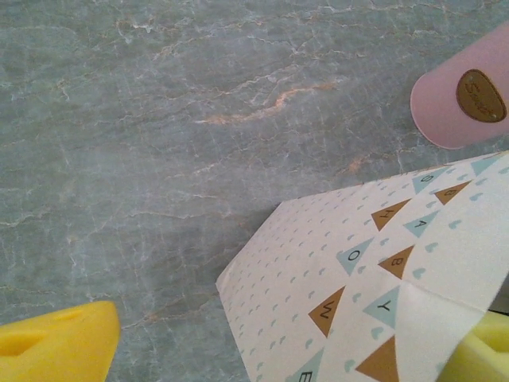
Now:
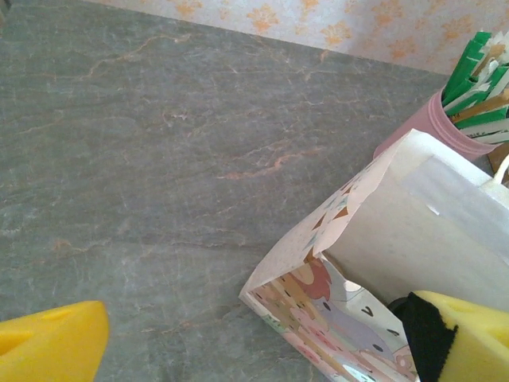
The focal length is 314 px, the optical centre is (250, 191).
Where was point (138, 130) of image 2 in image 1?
[81, 48]
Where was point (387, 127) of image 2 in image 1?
[436, 49]
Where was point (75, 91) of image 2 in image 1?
out of view
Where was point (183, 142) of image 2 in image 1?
[147, 67]
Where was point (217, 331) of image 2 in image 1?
[192, 324]
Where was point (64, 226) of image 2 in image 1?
out of view
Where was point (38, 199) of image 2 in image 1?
out of view
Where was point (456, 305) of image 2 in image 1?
on the gripper
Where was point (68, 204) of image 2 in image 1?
out of view
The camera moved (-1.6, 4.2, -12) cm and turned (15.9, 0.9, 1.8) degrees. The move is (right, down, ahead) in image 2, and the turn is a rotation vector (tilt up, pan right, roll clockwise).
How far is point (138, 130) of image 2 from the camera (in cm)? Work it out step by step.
Match in image 1: (81, 48)
Lens distortion: small
Without the rotation = (81, 48) rotated by (-15.9, -0.9, -1.8) degrees = (85, 148)
Shift in x = 85 - 138 = -53 px
Pixels from centre = 85 - 250 = -165 px
Depth = (focal length * move right - pixels from centre * move ahead) / shift = (314 * (-1.6) - (-165) * (-12)) / (-53) = (-502.4 - 1980) / (-53) = -2482.4 / (-53) = 46.8 cm
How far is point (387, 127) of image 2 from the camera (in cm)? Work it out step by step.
Match in image 1: (436, 49)
Lens distortion: small
Without the rotation = (436, 49) rotated by (-15.9, -0.9, -1.8) degrees = (412, 140)
Shift in x = 412 - 387 = 25 px
Pixels from centre = 412 - 250 = 162 px
Depth = (focal length * move right - pixels from centre * move ahead) / shift = (314 * (-1.6) - 162 * (-12)) / 25 = (-502.4 - (-1944)) / 25 = 1441.6 / 25 = 57.7 cm
